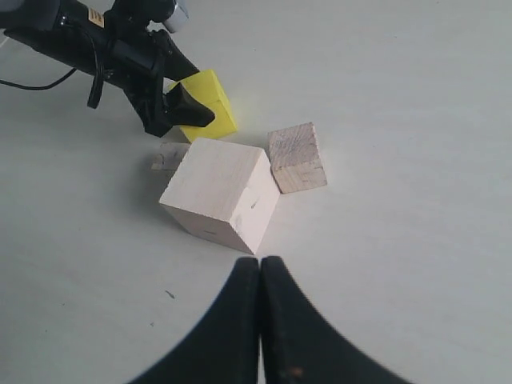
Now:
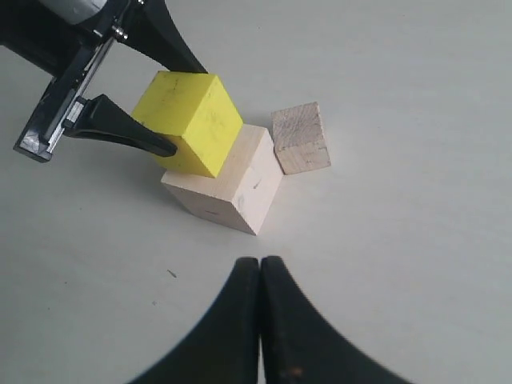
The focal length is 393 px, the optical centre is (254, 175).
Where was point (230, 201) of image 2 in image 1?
[227, 221]
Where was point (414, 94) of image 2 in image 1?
[408, 114]
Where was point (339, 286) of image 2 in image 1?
[337, 306]
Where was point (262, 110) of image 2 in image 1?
[258, 130]
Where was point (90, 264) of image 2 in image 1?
[88, 285]
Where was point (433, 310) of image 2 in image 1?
[430, 329]
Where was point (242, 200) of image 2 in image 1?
[240, 220]
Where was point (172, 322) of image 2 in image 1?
[169, 343]
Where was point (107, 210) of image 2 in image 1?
[105, 230]
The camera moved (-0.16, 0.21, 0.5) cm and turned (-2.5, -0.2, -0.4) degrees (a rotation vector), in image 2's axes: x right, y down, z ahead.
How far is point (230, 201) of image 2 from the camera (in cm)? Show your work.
Match in image 1: (227, 221)
Lens distortion: small
With the camera's turn undone = (227, 221) rotated by (2.5, 0.2, 0.4) degrees = (228, 204)
Shift in y = 204 − 201 = 3 px, too small to triangulate
Estimated depth ≈ 34.0 cm
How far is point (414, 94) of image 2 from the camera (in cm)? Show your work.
Match in image 1: (408, 114)
Lens distortion: small
With the camera's turn undone = (408, 114) rotated by (2.5, 0.2, 0.4) degrees = (411, 97)
Shift in x = 411 − 414 = -3 px, too small to triangulate
Estimated depth ≈ 43.3 cm
